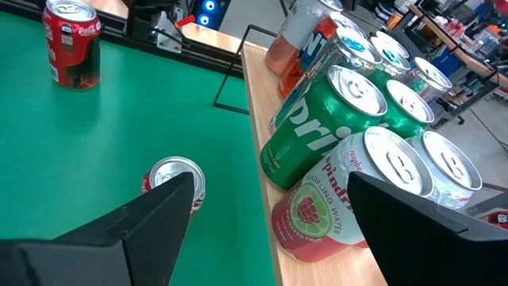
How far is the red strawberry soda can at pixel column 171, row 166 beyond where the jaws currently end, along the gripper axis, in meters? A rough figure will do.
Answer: ~0.14 m
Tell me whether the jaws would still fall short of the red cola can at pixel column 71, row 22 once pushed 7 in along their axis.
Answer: yes
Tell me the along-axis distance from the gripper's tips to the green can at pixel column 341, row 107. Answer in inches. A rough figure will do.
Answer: ~4 in
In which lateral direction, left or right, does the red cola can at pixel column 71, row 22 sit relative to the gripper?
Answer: left
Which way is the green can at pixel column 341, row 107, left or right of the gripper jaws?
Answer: right
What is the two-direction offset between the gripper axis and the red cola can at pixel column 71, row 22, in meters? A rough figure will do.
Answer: left by 0.24 m, up by 0.08 m
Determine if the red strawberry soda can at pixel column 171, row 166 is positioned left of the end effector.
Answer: yes
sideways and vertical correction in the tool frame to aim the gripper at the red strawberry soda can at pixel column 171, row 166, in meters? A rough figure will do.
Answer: left by 0.09 m, down by 0.06 m
